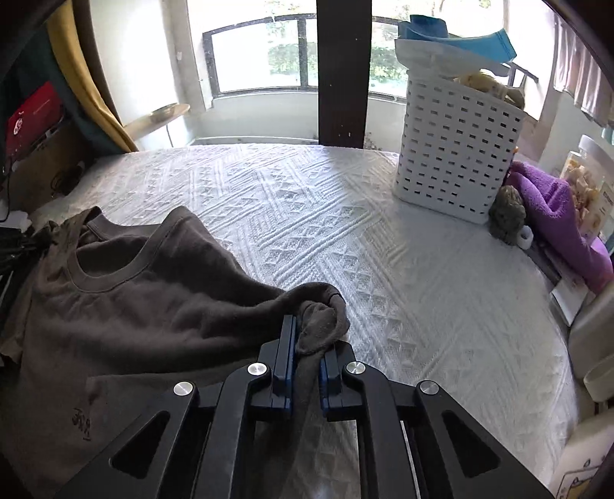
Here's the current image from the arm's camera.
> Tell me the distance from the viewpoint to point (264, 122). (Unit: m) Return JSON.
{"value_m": 1.542}
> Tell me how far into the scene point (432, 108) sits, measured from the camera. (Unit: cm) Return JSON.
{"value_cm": 12.3}
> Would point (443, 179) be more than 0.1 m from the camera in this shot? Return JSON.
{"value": true}
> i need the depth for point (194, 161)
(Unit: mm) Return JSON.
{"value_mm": 271}
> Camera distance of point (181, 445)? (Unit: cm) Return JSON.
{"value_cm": 4.4}
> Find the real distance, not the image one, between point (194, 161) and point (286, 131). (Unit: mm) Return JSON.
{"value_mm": 1555}
